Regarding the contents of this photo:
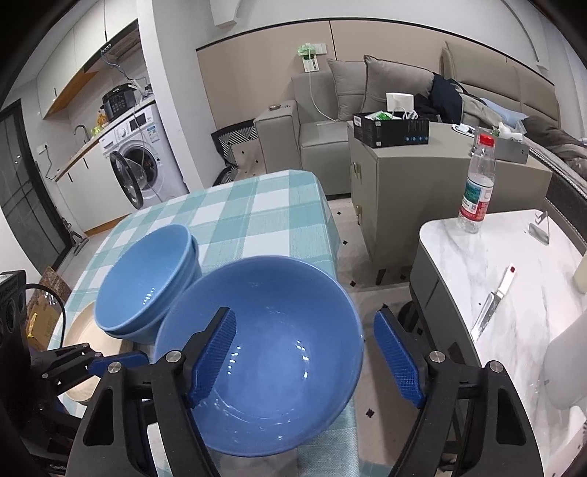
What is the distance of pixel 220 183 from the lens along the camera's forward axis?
5.318ft

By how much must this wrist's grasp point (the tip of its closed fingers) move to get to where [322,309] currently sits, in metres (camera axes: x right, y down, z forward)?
(0.014, 0.010, 0.056)

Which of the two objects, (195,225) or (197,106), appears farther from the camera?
(197,106)

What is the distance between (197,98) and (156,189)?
74.6 centimetres

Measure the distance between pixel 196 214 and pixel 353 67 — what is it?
1.338m

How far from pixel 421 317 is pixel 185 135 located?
154.6 cm

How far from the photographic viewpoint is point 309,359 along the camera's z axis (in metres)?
0.189

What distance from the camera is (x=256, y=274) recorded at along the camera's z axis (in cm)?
21.2

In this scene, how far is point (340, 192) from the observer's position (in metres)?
1.176

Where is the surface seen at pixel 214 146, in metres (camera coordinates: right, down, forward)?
(-0.724, -0.866, 1.570)

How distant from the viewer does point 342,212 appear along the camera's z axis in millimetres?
1156

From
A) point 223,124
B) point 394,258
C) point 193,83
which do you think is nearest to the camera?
point 394,258

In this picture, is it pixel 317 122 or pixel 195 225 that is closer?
pixel 195 225

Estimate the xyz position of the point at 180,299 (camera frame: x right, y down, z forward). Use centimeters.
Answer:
(-11.7, 4.3, 18.6)

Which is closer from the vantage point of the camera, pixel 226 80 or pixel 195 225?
pixel 195 225

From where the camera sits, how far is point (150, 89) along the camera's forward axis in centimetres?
93.1

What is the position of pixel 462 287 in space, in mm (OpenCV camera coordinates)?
(287, 61, 331)

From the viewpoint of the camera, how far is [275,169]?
110.1 cm

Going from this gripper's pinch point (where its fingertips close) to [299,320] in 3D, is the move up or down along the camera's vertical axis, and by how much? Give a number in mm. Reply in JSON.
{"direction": "down", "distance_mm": 26}

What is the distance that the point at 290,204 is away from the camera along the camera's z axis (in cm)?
43.7

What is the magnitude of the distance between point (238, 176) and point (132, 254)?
5.496 feet

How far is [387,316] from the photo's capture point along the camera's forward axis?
11.5cm

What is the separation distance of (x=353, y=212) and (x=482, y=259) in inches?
31.90

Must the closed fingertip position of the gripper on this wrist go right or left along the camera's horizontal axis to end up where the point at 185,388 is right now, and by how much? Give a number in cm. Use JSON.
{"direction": "left", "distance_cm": 4.4}

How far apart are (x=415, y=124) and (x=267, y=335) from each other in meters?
0.572

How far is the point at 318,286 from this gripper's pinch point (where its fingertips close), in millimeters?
59

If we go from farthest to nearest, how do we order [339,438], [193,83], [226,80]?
[226,80]
[193,83]
[339,438]
